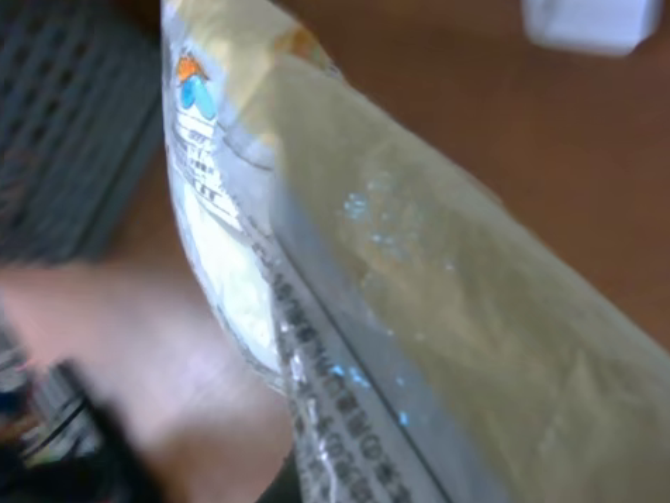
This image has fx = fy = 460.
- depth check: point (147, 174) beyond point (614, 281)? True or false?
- true
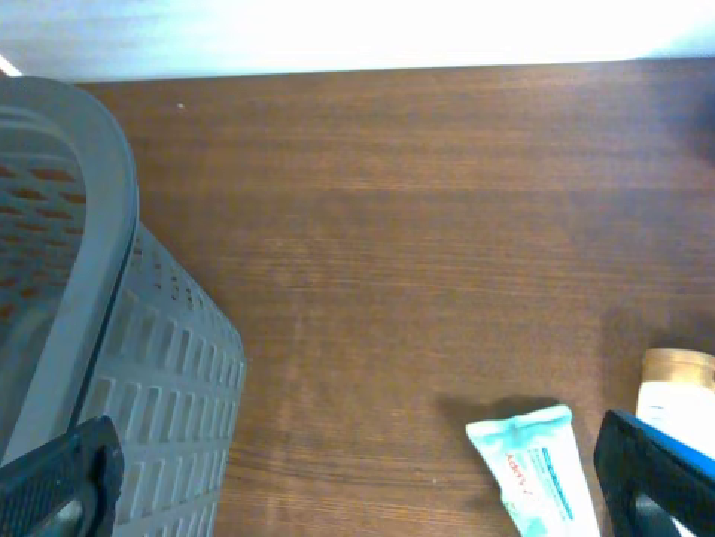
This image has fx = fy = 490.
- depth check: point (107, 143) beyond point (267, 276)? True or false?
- false
